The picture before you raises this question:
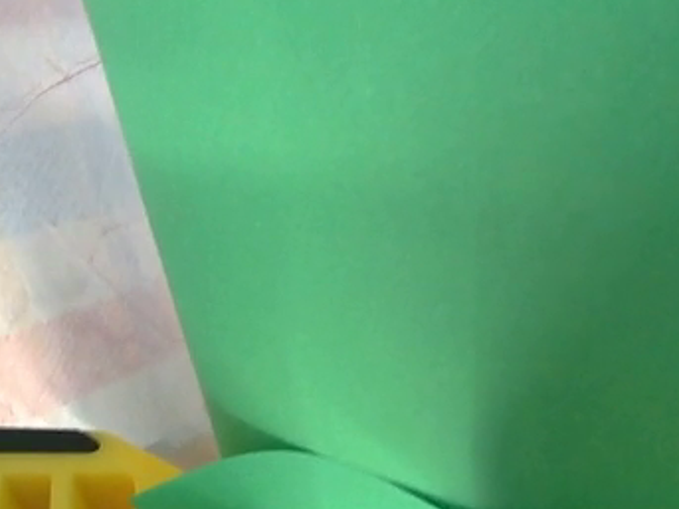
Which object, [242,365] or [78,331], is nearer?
[242,365]

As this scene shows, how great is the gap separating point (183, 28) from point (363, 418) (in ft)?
0.191

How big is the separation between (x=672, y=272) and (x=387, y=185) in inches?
1.37

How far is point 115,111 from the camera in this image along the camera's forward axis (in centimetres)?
13.7

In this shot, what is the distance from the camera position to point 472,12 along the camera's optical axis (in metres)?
0.073

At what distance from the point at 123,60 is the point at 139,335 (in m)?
0.061

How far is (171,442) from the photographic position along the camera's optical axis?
0.167 meters

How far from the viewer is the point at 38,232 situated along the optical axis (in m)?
0.184

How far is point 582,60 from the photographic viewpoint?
0.065 m

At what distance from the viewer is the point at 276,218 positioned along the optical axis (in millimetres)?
107

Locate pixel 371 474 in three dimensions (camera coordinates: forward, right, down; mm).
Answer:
(112, 5, 32)

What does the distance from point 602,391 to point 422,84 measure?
0.119ft

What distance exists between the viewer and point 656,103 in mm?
62

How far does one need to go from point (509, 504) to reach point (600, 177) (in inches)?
1.73

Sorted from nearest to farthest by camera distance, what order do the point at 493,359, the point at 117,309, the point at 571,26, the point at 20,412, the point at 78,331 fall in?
the point at 571,26 < the point at 493,359 < the point at 117,309 < the point at 78,331 < the point at 20,412

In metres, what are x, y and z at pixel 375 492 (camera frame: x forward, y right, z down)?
(0.112, 0.005, 0.034)

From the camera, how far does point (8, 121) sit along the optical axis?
0.575 ft

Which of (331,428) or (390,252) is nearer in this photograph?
(390,252)

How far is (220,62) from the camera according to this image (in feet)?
0.340

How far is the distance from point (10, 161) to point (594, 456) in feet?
0.492

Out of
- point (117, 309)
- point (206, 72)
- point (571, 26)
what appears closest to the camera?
point (571, 26)

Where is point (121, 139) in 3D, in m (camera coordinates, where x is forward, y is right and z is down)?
(0.139, -0.037, -0.020)

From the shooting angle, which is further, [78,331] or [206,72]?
[78,331]
